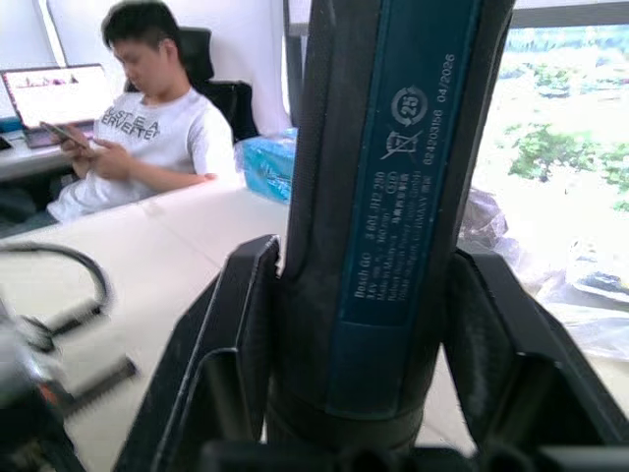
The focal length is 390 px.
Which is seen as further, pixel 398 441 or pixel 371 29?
pixel 398 441

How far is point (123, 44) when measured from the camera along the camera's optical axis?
0.997 meters

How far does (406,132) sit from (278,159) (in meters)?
0.601

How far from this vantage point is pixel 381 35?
60 mm

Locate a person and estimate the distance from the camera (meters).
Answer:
(148,118), 1.092 meters

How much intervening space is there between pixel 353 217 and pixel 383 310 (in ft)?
0.061

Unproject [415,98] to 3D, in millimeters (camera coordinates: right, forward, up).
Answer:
(16, 62, 21)

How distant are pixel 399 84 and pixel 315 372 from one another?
0.184 ft

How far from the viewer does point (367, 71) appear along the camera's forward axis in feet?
0.203

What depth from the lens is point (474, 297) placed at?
6.9cm

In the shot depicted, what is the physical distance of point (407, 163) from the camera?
0.211ft

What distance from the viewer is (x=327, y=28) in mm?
63

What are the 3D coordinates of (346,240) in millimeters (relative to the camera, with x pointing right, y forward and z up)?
(6, 69, -2)

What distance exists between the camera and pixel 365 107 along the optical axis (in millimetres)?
63

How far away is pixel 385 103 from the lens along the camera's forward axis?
62 millimetres

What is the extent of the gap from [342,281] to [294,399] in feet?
0.101
